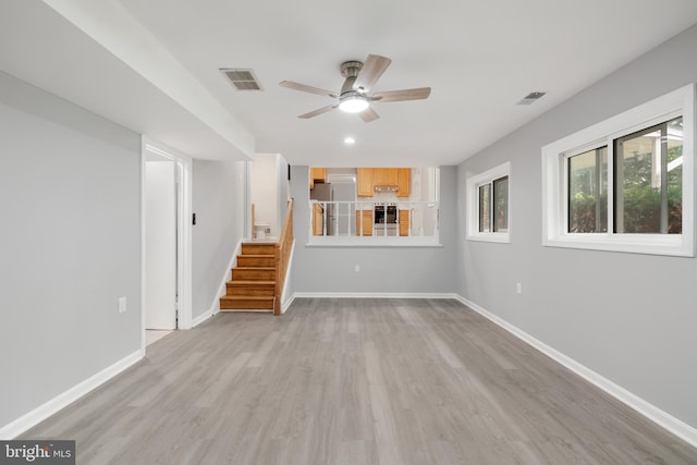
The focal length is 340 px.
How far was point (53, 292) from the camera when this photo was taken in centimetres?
219

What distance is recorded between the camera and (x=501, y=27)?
1.93 metres

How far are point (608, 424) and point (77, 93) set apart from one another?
12.6 ft

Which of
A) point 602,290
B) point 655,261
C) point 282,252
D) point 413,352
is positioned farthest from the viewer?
point 282,252

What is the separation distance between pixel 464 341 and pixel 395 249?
2.61 meters

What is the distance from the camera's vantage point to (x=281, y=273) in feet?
16.1

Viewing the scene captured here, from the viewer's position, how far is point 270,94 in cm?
285

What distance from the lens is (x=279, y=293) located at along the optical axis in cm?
477

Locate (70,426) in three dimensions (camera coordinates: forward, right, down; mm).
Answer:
(1995, -1626, 1133)

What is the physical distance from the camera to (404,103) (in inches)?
119

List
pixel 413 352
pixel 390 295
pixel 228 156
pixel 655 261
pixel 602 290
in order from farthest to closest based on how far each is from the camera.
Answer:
pixel 390 295 → pixel 228 156 → pixel 413 352 → pixel 602 290 → pixel 655 261

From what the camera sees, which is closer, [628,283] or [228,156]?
[628,283]

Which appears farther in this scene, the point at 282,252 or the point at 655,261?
the point at 282,252

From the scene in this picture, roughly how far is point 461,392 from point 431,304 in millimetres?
3091

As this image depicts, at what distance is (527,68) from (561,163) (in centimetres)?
123

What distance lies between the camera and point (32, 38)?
1560 mm

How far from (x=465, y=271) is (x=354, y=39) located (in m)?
4.34

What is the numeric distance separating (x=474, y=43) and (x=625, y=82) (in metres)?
1.19

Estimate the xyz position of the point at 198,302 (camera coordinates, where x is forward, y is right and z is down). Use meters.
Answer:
(4.32, -1.90, 0.88)

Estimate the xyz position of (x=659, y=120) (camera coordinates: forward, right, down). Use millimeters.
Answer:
(2229, 2030, -732)

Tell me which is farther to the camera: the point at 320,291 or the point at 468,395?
the point at 320,291

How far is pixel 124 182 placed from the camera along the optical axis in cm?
290

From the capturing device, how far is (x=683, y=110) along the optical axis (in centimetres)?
197
